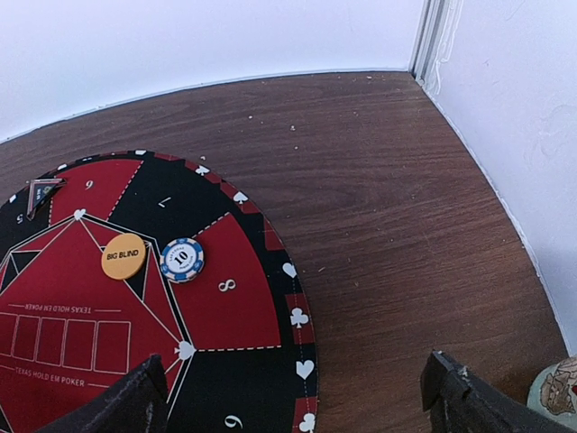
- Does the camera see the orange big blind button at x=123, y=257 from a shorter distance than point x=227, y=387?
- No
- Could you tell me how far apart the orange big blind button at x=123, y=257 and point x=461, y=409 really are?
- ~0.281 metres
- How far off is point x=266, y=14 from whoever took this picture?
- ~0.375 metres
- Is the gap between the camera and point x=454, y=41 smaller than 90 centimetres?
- Yes
